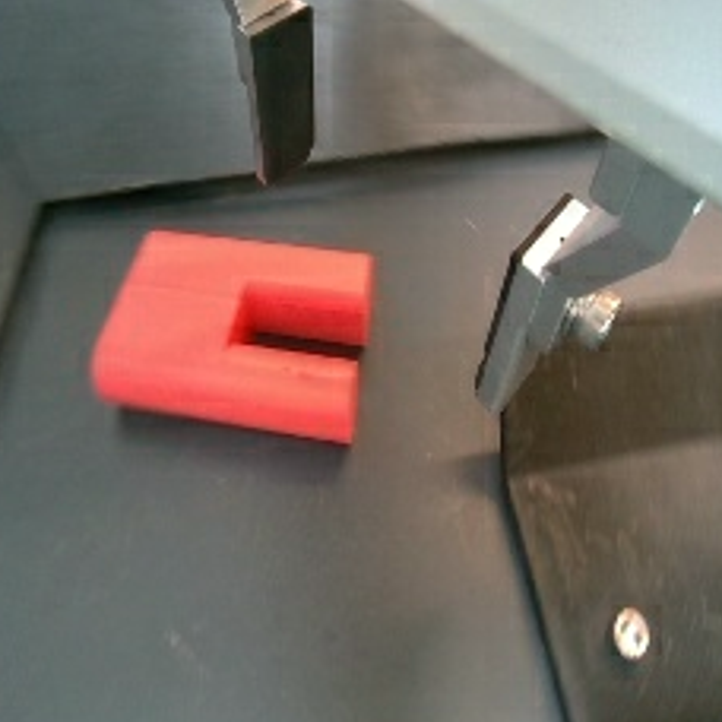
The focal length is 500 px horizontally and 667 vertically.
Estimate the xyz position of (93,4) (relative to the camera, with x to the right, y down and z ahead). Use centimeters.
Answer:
(-13.6, -13.6, 24.4)

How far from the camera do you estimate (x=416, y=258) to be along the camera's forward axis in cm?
24.1

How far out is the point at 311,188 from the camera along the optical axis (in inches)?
10.52

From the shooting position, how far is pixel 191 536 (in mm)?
176

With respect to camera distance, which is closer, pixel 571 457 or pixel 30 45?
pixel 571 457

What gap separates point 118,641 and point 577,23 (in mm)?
175

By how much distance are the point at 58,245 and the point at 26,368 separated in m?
0.060

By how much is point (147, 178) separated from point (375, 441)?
16.3 cm

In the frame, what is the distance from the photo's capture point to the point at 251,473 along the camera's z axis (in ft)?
0.616

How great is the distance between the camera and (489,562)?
17.1 cm

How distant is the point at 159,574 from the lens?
6.67 inches

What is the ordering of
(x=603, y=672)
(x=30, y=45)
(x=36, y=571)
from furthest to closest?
(x=30, y=45) → (x=36, y=571) → (x=603, y=672)

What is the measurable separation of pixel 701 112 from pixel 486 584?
136mm

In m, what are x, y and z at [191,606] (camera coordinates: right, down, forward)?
(-0.057, 0.062, 0.164)

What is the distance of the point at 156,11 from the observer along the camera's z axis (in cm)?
24.8

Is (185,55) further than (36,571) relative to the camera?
Yes

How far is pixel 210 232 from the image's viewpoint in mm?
252

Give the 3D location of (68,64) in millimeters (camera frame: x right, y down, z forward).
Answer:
(-149, -113, 246)

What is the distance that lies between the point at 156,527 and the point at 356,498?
0.073 m

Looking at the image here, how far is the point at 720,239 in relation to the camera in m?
0.244

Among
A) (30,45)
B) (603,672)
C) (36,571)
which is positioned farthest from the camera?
(30,45)

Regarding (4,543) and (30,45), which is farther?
(30,45)

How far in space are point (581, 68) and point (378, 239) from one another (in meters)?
0.188
